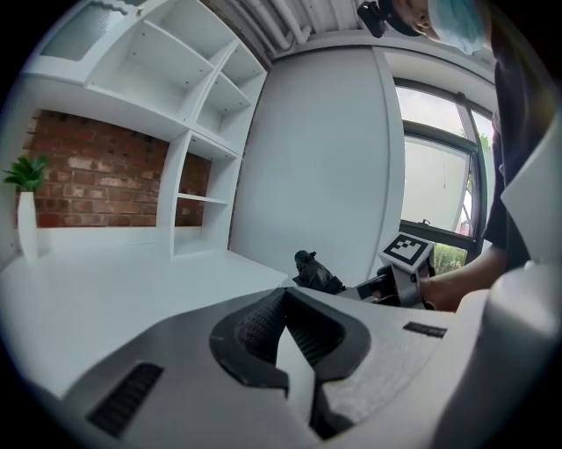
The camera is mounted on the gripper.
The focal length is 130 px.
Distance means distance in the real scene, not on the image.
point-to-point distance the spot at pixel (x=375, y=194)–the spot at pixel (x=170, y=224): 98.8cm
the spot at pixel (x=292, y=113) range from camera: 85.9cm
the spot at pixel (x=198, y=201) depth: 78.0cm
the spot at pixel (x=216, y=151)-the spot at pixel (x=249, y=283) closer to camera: The spot at pixel (x=249, y=283)
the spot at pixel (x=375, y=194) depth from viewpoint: 65.6cm
